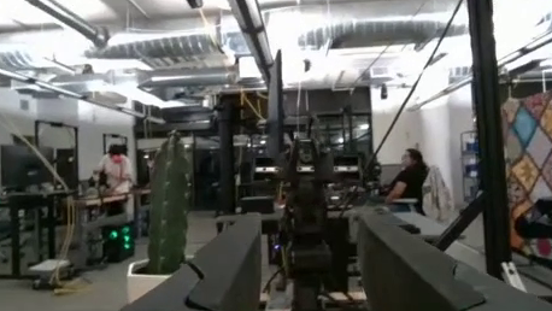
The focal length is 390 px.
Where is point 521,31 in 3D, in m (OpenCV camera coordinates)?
(2.857, -1.439, 4.551)

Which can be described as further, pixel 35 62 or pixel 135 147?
pixel 135 147

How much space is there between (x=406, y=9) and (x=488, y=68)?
4.11m

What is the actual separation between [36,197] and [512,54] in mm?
5987

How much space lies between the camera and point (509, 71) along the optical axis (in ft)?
16.99

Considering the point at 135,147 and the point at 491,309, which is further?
the point at 135,147

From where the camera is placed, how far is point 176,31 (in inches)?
188.95

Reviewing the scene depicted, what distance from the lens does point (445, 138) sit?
549.3 cm

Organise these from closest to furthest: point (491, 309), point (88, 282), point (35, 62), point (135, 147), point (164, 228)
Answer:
point (491, 309) → point (164, 228) → point (88, 282) → point (35, 62) → point (135, 147)

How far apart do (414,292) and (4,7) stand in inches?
220.87

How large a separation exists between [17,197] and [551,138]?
220.62 inches

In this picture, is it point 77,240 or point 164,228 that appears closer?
point 164,228

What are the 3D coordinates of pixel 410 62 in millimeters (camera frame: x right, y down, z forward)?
(1866, -1298, 5439)

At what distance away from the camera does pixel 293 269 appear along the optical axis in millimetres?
754

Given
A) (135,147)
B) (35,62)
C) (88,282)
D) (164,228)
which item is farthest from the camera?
(135,147)

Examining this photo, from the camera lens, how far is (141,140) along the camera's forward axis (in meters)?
5.84

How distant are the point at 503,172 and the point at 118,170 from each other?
540.2 centimetres

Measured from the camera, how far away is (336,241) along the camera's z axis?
4.218 feet

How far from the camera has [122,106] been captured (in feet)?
18.93

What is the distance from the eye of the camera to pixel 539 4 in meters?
4.23

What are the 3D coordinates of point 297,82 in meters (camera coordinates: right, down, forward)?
(0.293, -1.025, 5.501)

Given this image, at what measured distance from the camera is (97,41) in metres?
4.82

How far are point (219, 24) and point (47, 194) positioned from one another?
2.91 meters
